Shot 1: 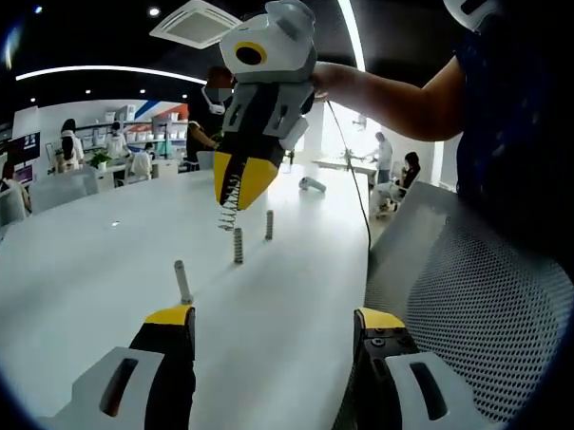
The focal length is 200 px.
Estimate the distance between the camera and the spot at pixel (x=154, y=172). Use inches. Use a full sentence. In camera coordinates, the spot at pixel (x=154, y=172) has a depth of 96.1 inches.
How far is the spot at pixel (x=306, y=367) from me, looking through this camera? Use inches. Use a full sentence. Seen from the camera, the spot at pixel (x=306, y=367) lies at a depth of 5.8 inches.
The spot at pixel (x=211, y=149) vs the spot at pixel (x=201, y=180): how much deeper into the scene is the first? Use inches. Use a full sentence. Along the viewing axis, the spot at pixel (x=211, y=149) lies beyond the spot at pixel (x=201, y=180) by 13.7 inches.
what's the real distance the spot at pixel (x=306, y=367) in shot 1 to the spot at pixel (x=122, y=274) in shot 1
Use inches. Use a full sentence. Measured point to point, the spot at pixel (x=306, y=367) in shot 1 and the spot at pixel (x=122, y=274) in shot 1 are 11.4 inches apart.
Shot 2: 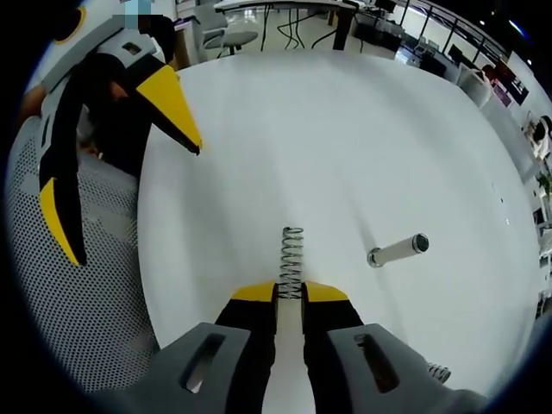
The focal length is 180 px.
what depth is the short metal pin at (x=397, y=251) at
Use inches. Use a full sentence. The depth of the short metal pin at (x=397, y=251) is 3.8 inches.
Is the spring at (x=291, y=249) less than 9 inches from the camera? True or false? true
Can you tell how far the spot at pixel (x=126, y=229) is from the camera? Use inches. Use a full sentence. The distance between the lens and the spot at pixel (x=126, y=229) is 5.2 inches.
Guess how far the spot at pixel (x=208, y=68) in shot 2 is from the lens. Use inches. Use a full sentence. The z-distance from the camera to the spot at pixel (x=208, y=68) in shot 2 is 10.2 inches.
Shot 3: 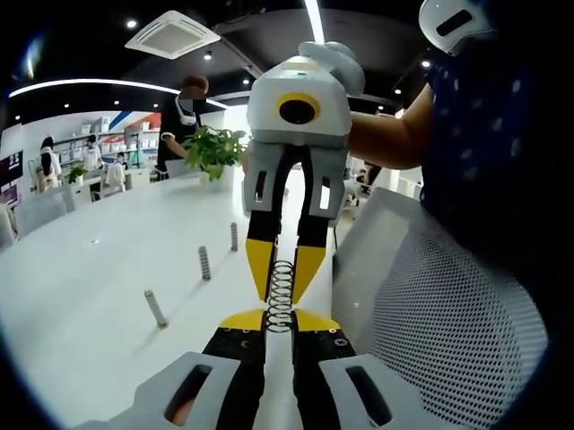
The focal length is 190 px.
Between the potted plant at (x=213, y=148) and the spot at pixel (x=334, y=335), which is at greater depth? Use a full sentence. In this photo, of the potted plant at (x=213, y=148) and the spot at pixel (x=334, y=335), the more distant one is the potted plant at (x=213, y=148).
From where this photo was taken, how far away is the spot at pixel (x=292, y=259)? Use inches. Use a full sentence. The estimated depth of the spot at pixel (x=292, y=259) from the camera is 14.4 inches.
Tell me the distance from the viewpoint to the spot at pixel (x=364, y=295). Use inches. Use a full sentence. The spot at pixel (x=364, y=295) appears at a camera distance of 9.7 inches.
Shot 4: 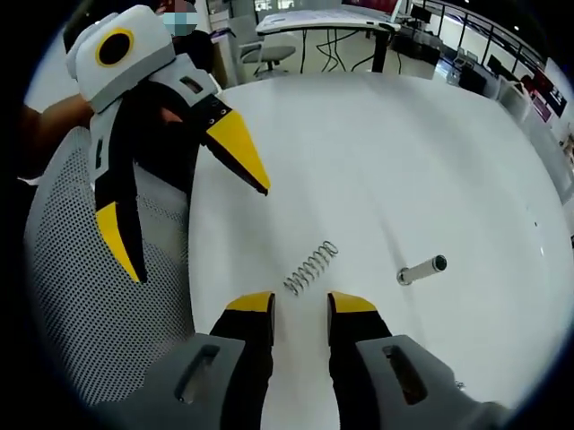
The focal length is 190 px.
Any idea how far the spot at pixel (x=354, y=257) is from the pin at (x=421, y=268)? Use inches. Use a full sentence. The distance of the spot at pixel (x=354, y=257) from the pin at (x=421, y=268) is about 2.4 inches.
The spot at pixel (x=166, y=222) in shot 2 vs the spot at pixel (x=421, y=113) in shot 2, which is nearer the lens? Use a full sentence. Checking the spot at pixel (x=166, y=222) in shot 2 against the spot at pixel (x=421, y=113) in shot 2, the one with less depth is the spot at pixel (x=166, y=222) in shot 2.
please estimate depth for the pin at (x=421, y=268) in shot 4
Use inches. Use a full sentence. The depth of the pin at (x=421, y=268) in shot 4 is 4.4 inches.
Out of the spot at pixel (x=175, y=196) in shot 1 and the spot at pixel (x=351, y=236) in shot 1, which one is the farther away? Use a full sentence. As for the spot at pixel (x=175, y=196) in shot 1 and the spot at pixel (x=351, y=236) in shot 1, the farther away is the spot at pixel (x=175, y=196) in shot 1.
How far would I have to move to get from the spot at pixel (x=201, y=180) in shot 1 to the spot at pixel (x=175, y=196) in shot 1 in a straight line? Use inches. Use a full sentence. The vector from the spot at pixel (x=201, y=180) in shot 1 to the spot at pixel (x=175, y=196) in shot 1 has a length of 14.6 inches.
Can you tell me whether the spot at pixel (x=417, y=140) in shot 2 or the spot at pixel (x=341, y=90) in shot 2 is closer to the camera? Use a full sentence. Of the two, the spot at pixel (x=417, y=140) in shot 2 and the spot at pixel (x=341, y=90) in shot 2, the one nearest the camera is the spot at pixel (x=417, y=140) in shot 2.
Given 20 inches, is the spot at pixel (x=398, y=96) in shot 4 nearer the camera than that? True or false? true
